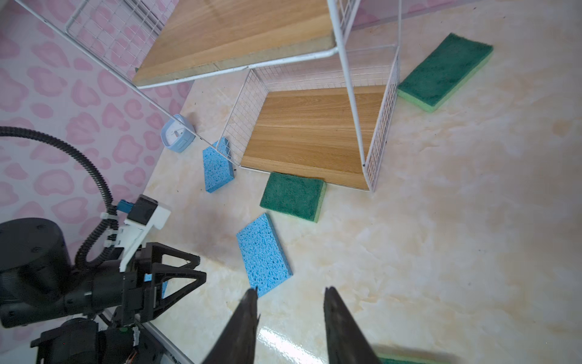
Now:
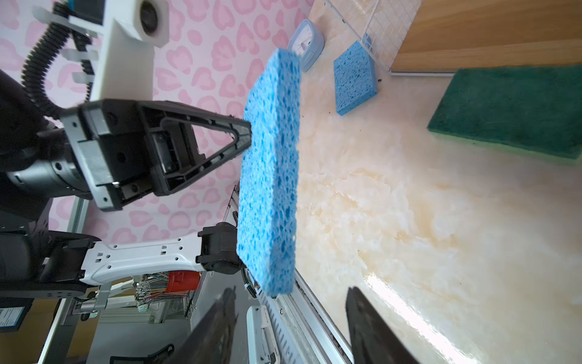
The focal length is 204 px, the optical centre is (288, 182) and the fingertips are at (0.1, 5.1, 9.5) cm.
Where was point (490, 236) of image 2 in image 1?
[293, 267]
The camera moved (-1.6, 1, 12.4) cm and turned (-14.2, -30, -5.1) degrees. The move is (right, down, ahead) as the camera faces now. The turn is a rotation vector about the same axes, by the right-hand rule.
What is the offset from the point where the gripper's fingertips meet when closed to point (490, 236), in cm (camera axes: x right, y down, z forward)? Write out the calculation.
In image 1: (293, 267)
Lens distortion: small
Corrected for the turn = (293, 267) rotated by (14.2, 30, 5.1) degrees = (401, 225)
Parallax in x = 401 - 490 = -89 px
Pixels from centre = 401 - 288 = 113 px
Depth = (focal length × move right - pixels from centre × move ahead) / parallax = (204 × (-1.6) - 113 × 12.4) / (-89) = (-326.4 - 1401.2) / (-89) = -1727.6 / (-89) = 19.4 cm
Right of the camera ≈ 19.3 cm
Down from the camera ≈ 4.7 cm
From the fingertips = (right, down, depth) - fingertips = (19.3, 4.7, 19.4) - (0.1, 5.1, 9.5) = (19.2, -0.4, 9.9) cm
Would the fingertips close on that exact spot? no
